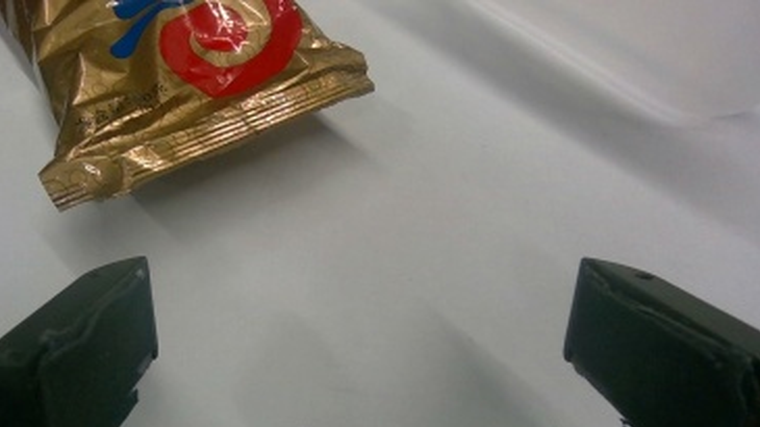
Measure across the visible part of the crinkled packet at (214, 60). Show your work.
Physical size ~ 8.4 cm
Endpoints: (50, 100), (323, 35)
Size in the image = sqrt((323 - 50)**2 + (100 - 35)**2) = 281 px
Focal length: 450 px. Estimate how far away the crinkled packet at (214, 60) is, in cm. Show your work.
Distance from the camera = focal length * physical size / size in the image = 450 * 8.4 / 281 = 13.5 cm
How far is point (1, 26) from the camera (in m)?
0.193
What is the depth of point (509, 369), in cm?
12.3
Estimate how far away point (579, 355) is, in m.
0.084
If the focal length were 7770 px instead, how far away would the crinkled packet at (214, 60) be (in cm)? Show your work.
Distance from the camera = focal length * physical size / size in the image = 7770 * 8.4 / 281 = 232.3 cm
